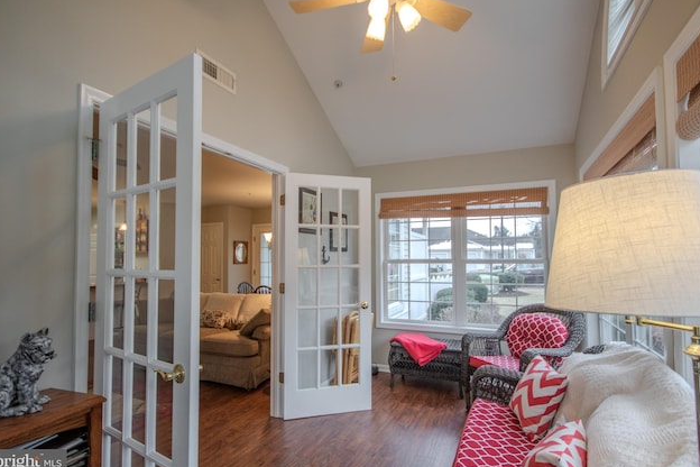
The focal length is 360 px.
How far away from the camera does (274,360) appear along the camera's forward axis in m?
2.98

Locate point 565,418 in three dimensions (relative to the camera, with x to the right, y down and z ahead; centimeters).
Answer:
(97, 83, 160)

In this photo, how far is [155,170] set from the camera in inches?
53.3

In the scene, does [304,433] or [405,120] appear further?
[405,120]

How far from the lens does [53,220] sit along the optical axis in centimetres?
144

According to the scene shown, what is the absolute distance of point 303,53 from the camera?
3.16m

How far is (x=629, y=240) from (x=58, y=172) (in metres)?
1.97

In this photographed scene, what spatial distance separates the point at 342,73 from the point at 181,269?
103 inches

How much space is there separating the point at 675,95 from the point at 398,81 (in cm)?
218

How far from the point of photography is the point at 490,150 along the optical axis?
3814 millimetres

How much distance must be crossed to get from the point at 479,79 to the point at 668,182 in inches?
102

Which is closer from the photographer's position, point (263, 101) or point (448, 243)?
point (263, 101)

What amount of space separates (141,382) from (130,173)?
2.70 feet

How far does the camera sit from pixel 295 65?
10.6ft

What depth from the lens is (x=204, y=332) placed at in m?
4.07

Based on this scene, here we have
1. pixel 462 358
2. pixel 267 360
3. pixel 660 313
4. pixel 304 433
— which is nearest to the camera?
pixel 660 313

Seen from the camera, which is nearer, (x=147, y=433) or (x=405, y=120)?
(x=147, y=433)

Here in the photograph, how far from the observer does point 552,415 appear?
172 cm

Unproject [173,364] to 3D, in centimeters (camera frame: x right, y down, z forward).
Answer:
(-63, 46, 126)

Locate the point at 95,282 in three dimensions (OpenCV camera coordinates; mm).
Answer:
(-1094, 210, 1527)

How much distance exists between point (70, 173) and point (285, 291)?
176cm

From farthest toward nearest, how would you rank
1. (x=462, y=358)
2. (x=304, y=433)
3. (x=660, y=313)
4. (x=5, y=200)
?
1. (x=462, y=358)
2. (x=304, y=433)
3. (x=5, y=200)
4. (x=660, y=313)

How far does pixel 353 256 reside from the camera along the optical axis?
321 centimetres
